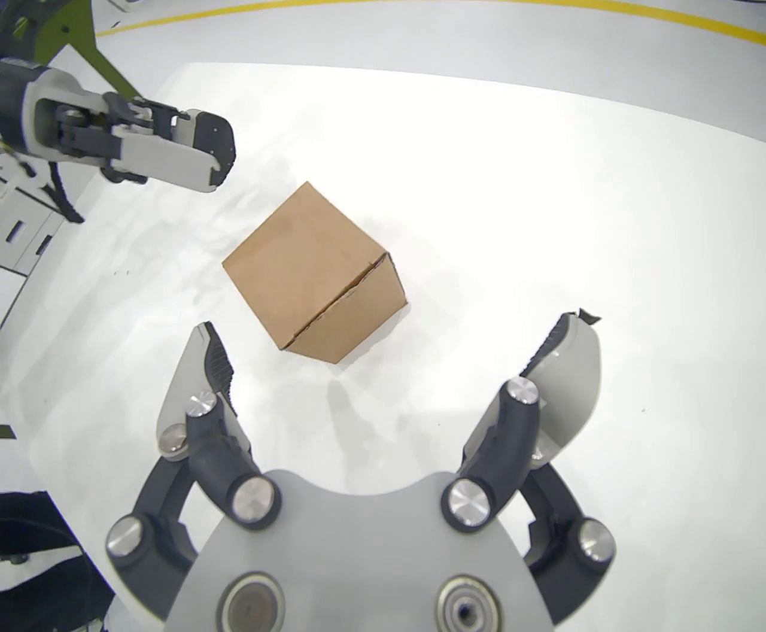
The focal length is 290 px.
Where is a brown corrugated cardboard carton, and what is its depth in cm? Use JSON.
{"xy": [315, 279], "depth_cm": 17.2}
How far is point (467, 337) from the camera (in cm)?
21.6
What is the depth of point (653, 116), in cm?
22.1
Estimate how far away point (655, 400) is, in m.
0.17
